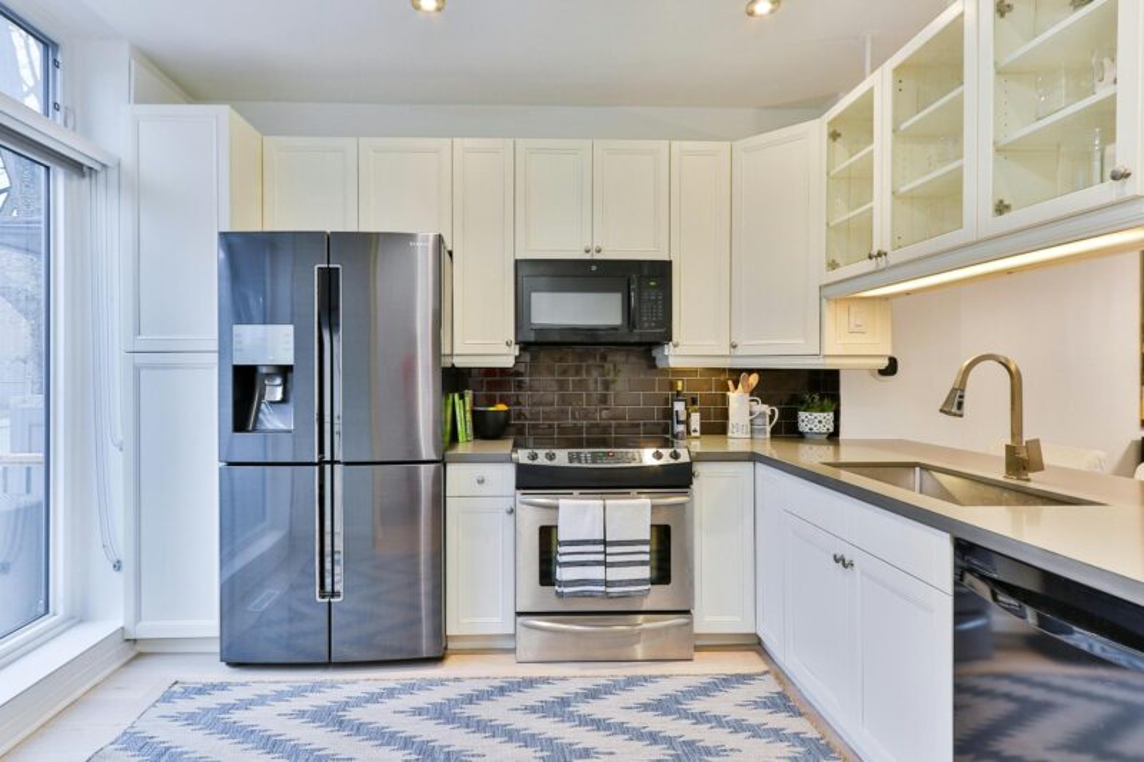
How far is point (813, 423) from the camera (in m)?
3.033
